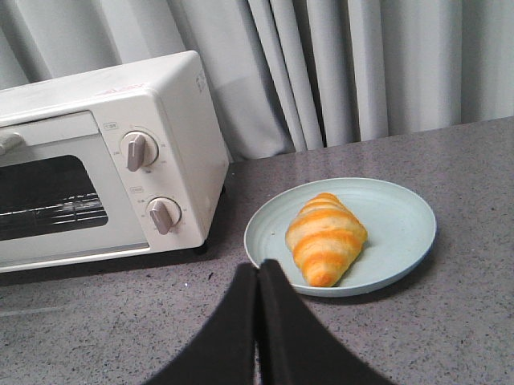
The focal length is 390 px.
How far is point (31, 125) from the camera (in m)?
0.40
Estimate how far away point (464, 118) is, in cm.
65.9
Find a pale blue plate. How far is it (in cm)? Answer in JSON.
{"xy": [402, 216], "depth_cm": 43.9}
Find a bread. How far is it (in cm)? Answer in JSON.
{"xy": [326, 237], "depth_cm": 38.1}
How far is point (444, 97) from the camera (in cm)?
62.1
